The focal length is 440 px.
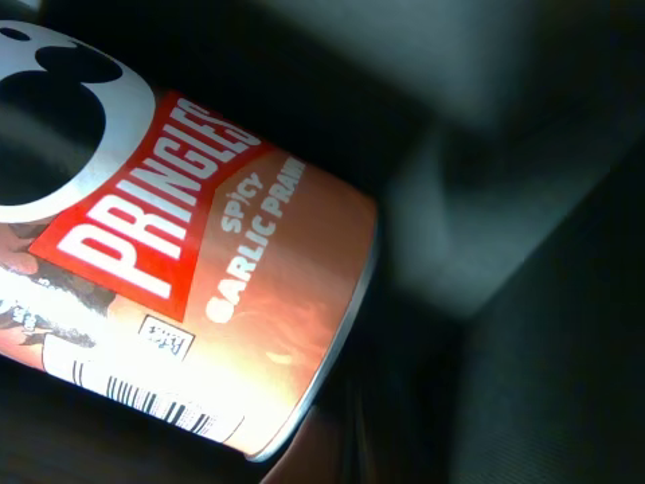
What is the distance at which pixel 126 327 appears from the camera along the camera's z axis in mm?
82

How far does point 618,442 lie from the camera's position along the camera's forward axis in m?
0.08

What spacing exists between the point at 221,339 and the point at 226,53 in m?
0.07

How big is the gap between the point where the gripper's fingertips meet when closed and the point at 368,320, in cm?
5.7

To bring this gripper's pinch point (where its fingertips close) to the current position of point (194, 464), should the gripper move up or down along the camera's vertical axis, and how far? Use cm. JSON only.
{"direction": "down", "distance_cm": 1.8}

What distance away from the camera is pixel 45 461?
0.09 meters

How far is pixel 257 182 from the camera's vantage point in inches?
3.57

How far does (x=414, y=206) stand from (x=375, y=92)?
0.114 feet

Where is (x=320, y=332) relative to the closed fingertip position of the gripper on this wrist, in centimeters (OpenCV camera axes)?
(-0.6, -1.7, -1.0)

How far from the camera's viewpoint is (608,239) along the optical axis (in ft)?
0.34

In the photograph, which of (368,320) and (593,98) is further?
(368,320)

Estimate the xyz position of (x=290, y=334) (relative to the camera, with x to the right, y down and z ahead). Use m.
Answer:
(-0.006, 0.018, 0.084)

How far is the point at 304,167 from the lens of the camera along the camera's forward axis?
9.9 cm

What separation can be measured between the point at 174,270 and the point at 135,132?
0.096 feet

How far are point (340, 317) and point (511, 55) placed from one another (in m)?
0.08

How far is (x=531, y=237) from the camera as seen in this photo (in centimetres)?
12.7

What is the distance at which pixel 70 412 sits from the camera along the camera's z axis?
0.10 m

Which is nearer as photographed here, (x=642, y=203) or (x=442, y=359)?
(x=642, y=203)

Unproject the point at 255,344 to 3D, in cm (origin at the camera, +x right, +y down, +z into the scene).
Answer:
(-1.2, 1.9, 8.3)

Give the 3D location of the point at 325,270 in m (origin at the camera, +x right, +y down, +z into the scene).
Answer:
(0.001, 0.006, 0.087)

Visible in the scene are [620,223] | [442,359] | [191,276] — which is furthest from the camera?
[442,359]

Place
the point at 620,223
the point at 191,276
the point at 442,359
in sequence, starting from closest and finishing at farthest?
the point at 191,276
the point at 620,223
the point at 442,359

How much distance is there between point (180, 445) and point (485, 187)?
104mm

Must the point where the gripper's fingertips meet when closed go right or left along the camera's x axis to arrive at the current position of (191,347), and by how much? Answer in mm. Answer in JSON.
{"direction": "left", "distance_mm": 30}

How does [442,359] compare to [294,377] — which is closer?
[294,377]

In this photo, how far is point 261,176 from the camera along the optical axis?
0.09 metres

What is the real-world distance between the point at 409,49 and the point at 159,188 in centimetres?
6.9
